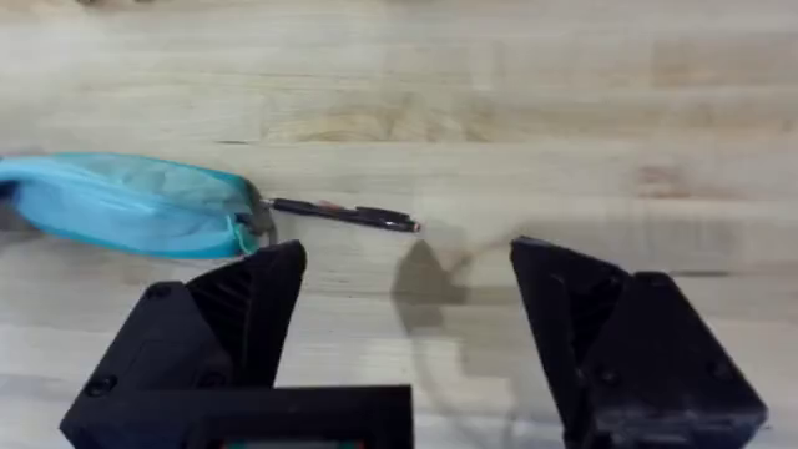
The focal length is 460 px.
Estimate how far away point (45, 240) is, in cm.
44.7
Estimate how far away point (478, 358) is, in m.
0.37
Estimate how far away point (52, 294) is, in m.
0.44
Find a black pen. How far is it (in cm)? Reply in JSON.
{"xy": [392, 220], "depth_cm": 38.3}
